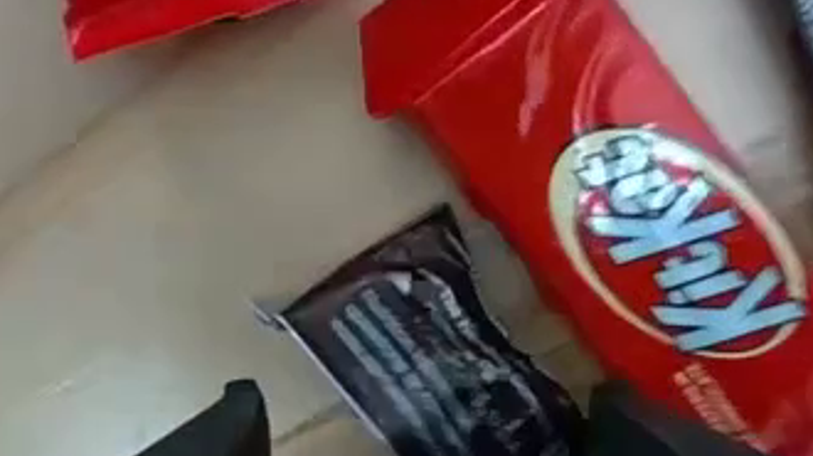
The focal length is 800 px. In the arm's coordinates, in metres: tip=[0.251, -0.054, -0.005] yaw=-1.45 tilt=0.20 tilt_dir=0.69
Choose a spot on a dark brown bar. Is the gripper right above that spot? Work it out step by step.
Dark brown bar: at (489, 442)
Going straight down, the gripper lands at: (433, 414)
Gap right in the image ≈ 0.008 m
Gap up in the image ≈ -0.004 m
Image right, in the arm's axes = (cos(yaw), sin(yaw)) = (cos(-1.45), sin(-1.45)) = (0.121, -0.993)
Image up, in the arm's axes = (-sin(yaw), cos(yaw)) = (0.993, 0.121)
Move = gap right * image right + gap up * image up = 0.008 * (0.121, -0.993) + (-0.004) * (0.993, 0.121) = (-0.003, -0.008) m
Target = tip + move = (0.251, -0.054) + (-0.003, -0.008) = (0.248, -0.062) m
Distance to move = sqrt((-0.003)^2 + (-0.008)^2) = 0.009 m
Lined up (within 0.02 m)? 0.009 < 0.02, so yes
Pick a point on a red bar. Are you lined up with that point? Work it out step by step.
Red bar: at (646, 272)
Going straight down, the gripper lands at: (433, 414)
Gap right in the image ≈ 0.028 m
Gap up in the image ≈ 0.021 m
Image right, in the arm's axes = (cos(yaw), sin(yaw)) = (cos(-1.45), sin(-1.45)) = (0.121, -0.993)
Image up, in the arm's axes = (-sin(yaw), cos(yaw)) = (0.993, 0.121)
Move = gap right * image right + gap up * image up = 0.028 * (0.121, -0.993) + 0.021 * (0.993, 0.121) = (0.024, -0.025) m
Target = tip + move = (0.251, -0.054) + (0.024, -0.025) = (0.275, -0.079) m
Distance to move = sqrt(0.024^2 + (-0.025)^2) = 0.035 m
Lined up (within 0.02 m)? 0.035 >= 0.02, so no
